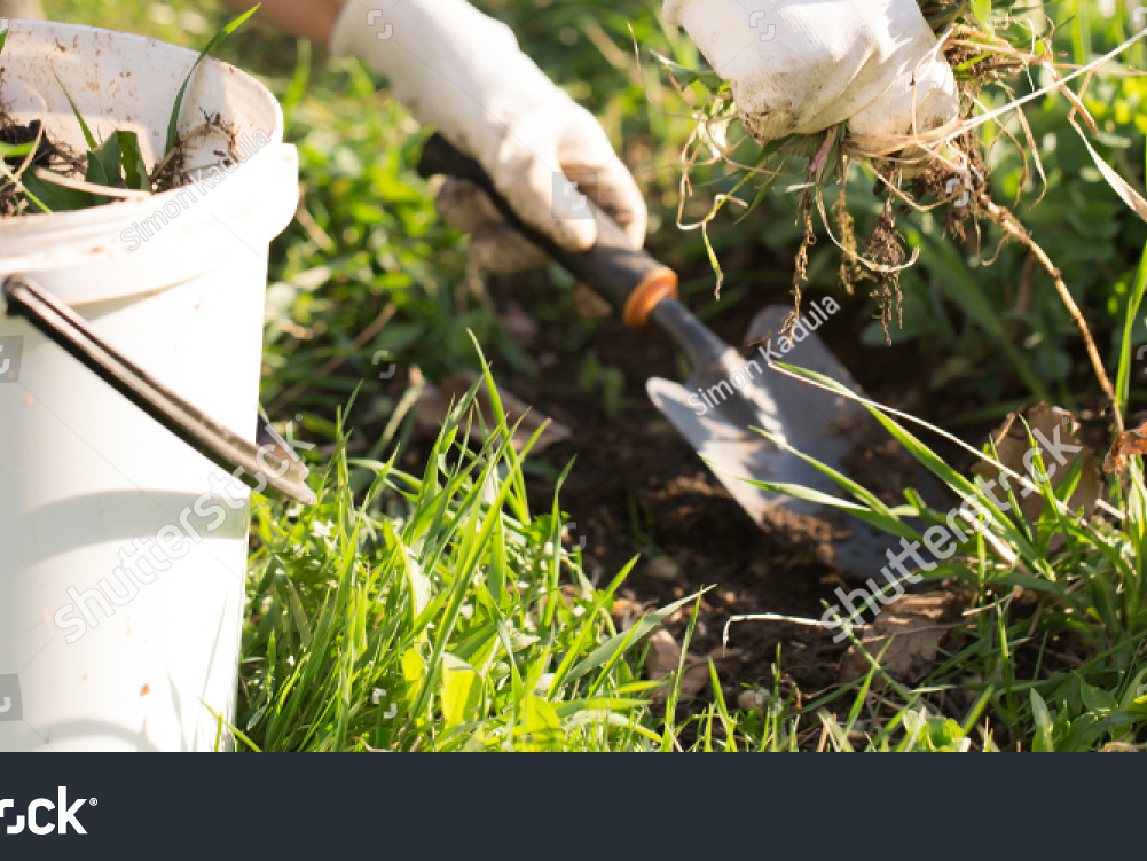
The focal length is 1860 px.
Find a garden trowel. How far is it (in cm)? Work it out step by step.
Position in the image: (725, 382)
Opposite edges: (437, 134), (897, 544)
Span in the image = √((897 - 437)² + (544 - 134)²) = 616 px
Real span ≈ 30.4 cm
Distance from the camera = focal length × real span / span in the image = 1860 × 30.4 / 616 = 91.8 cm
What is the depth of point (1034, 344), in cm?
94.0
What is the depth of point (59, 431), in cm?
62.7
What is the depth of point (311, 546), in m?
0.799
